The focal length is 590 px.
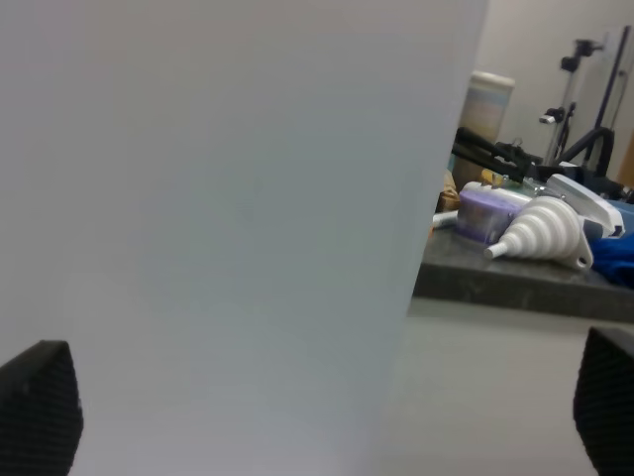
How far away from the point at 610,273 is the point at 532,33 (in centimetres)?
262.0

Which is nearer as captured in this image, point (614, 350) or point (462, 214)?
point (614, 350)

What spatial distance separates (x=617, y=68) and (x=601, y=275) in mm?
2629

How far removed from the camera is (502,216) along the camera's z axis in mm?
826

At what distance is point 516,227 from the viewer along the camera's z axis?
31.22 inches

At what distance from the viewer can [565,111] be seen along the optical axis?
3.15 m

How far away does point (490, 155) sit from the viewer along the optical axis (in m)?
1.01

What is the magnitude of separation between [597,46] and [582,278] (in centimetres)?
278.3

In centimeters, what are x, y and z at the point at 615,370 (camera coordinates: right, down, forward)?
(5.5, 2.3, 10.9)

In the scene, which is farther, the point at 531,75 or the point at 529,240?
the point at 531,75

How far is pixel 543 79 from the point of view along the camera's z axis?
3153mm

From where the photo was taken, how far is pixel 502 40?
3034 millimetres

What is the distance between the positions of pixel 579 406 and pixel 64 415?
10.1cm

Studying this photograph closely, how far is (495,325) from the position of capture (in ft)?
2.15

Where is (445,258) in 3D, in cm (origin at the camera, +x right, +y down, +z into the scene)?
(15.9, 2.0, 72.7)

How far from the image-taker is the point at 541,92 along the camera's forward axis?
3.18 meters

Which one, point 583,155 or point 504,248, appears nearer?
point 504,248

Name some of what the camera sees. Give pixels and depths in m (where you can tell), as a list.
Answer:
- grey wall panel (228, 218)
- white funnel (540, 230): 0.776 m
- dark bench (525, 283): 0.711 m
